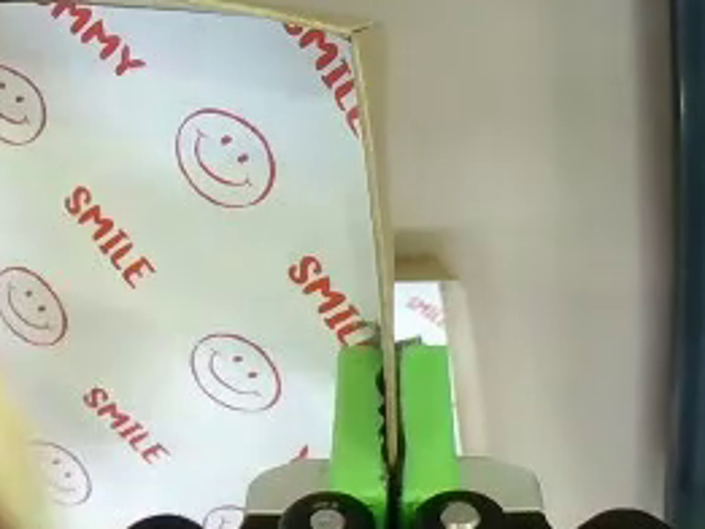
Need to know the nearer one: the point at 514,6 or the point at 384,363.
The point at 384,363, I think.
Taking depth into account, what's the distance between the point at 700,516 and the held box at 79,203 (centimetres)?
My estimate is 36.8 centimetres.
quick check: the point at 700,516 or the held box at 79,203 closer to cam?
It looks like the held box at 79,203 is nearer.
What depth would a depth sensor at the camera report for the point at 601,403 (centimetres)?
41.2 centimetres, roughly.
